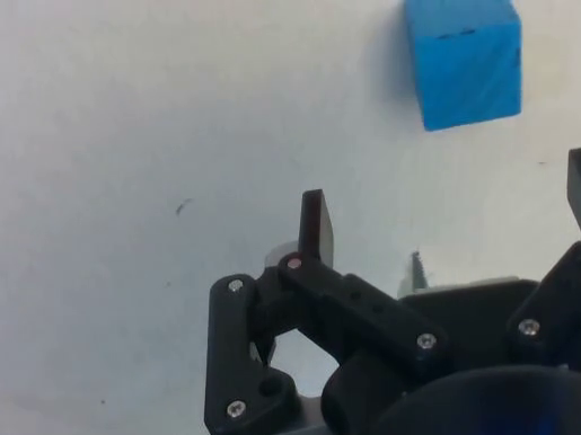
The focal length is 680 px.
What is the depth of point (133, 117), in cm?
39.4
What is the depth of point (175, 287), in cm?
48.1
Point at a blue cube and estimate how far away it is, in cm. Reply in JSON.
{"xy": [463, 59], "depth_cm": 32.3}
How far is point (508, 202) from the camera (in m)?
0.44
